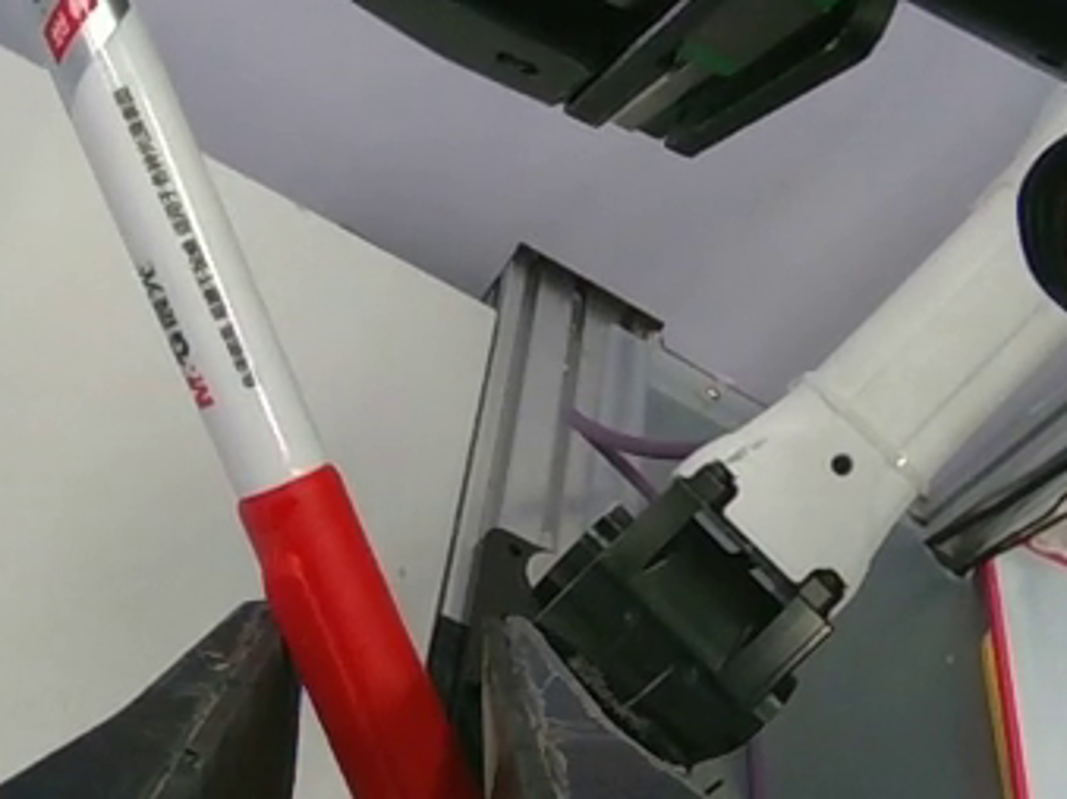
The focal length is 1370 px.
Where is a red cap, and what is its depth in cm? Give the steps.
Position in the image: (322, 574)
Endpoints: (308, 688), (415, 641)
Size in the image = sqrt((415 - 308)^2 + (688 - 641)^2) = 117 px
True size: about 1.1 cm
Depth = focal length * true size / size in the image = 1370 * 1.1 / 117 = 12.9 cm
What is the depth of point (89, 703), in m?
0.452
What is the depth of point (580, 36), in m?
0.146
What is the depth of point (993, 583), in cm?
74.4
